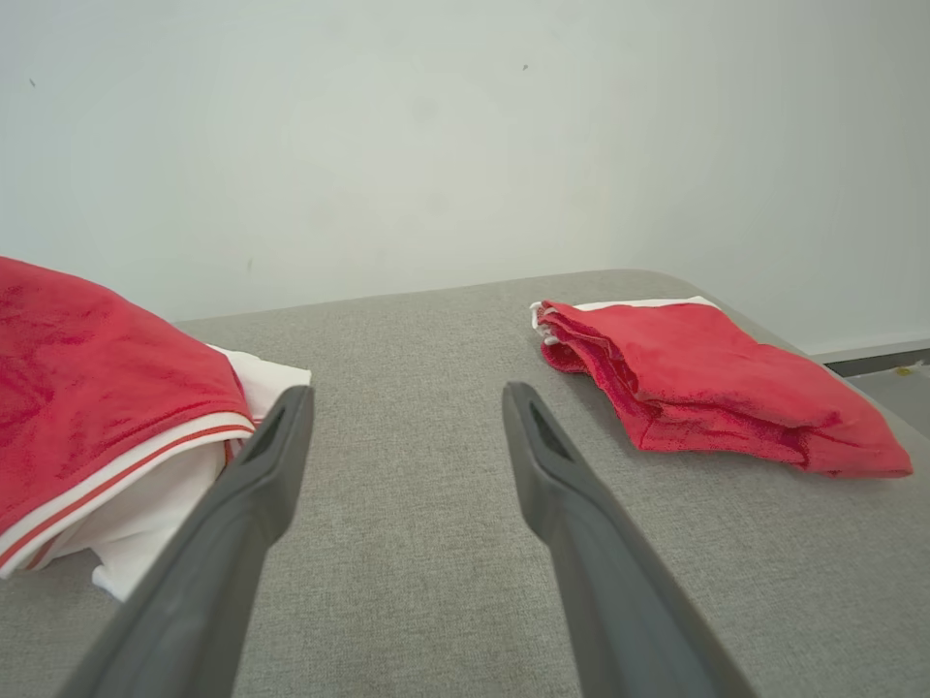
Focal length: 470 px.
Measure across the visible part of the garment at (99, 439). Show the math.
Actual size ≈ 12.7 cm
Edge pixels: (69, 551), (137, 307)
Size in pixels = √((137 - 69)² + (551 - 307)²) = 253 px
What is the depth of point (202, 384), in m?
0.235
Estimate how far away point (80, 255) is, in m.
0.599
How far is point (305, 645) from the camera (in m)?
0.194
